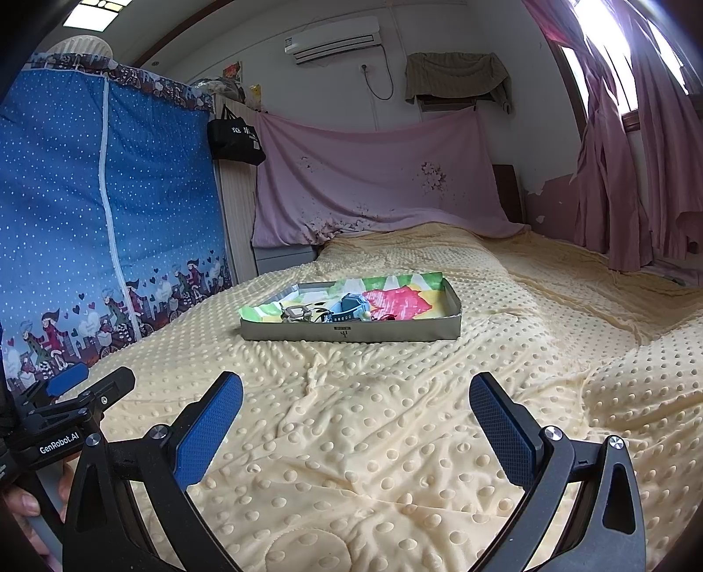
What distance separates the blanket at (396, 421) from the camera? 21.4 centimetres
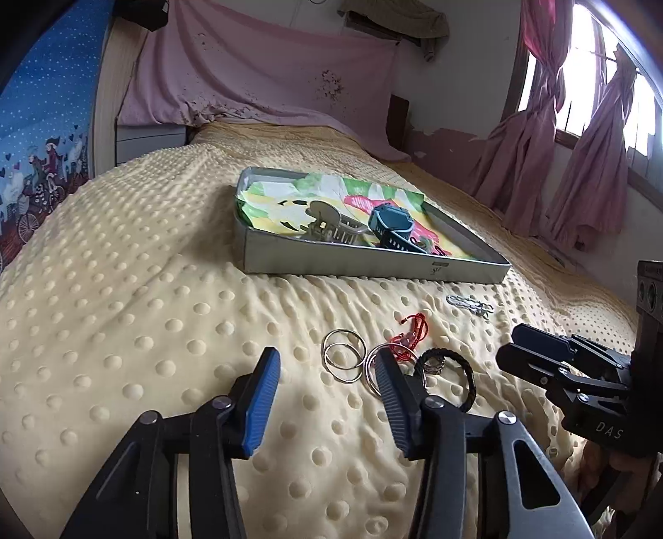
What distance separates the grey tray at (365, 261) from the camera? 21.0 centimetres
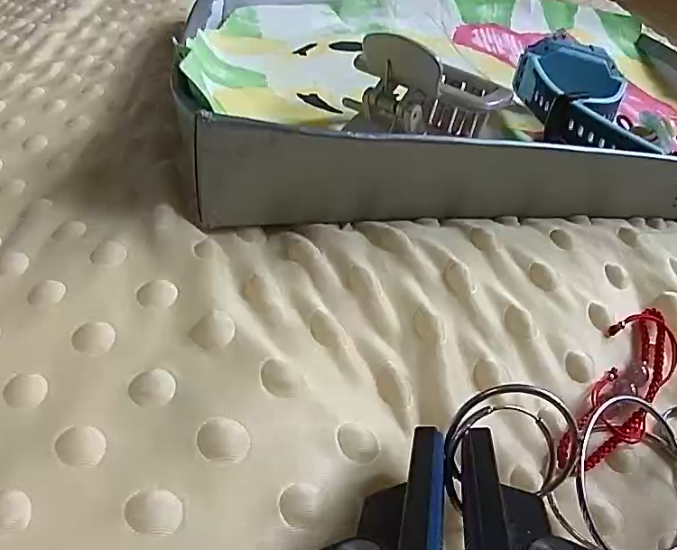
What distance separates the bobbled yellow blanket at (52, 351) from the camera? 12.2 centimetres
